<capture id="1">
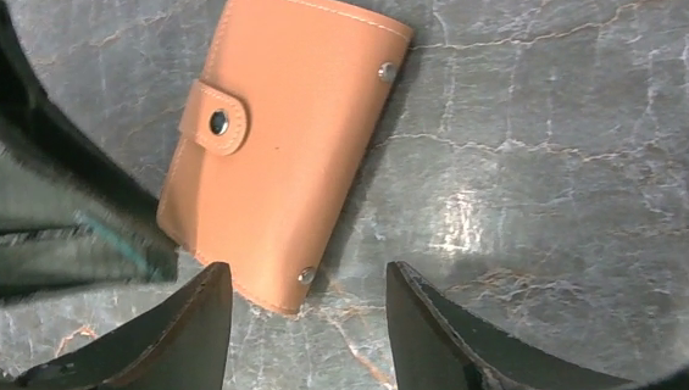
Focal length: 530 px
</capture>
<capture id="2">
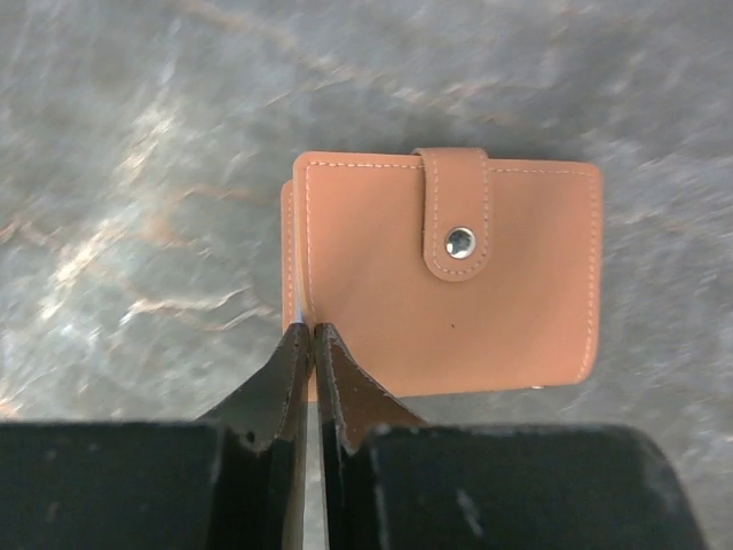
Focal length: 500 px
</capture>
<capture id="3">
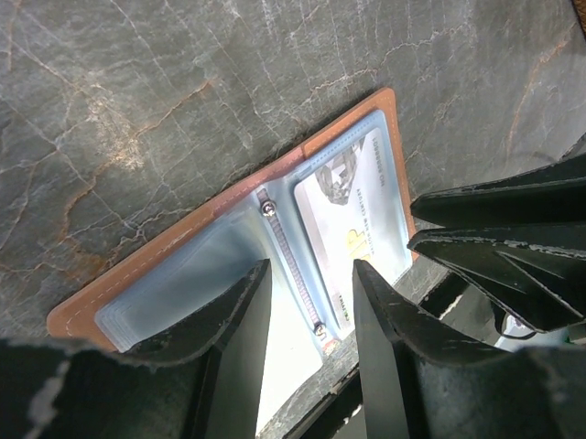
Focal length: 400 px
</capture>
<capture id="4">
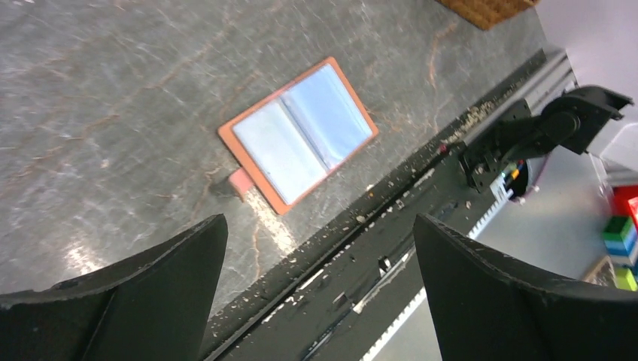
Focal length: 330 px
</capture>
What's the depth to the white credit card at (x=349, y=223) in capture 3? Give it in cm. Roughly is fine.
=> 18 cm.
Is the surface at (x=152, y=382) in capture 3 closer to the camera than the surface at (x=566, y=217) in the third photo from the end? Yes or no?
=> Yes.
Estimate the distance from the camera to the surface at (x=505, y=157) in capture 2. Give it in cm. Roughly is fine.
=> 18 cm.
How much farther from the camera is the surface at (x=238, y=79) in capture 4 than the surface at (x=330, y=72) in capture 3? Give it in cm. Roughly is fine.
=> 16 cm.
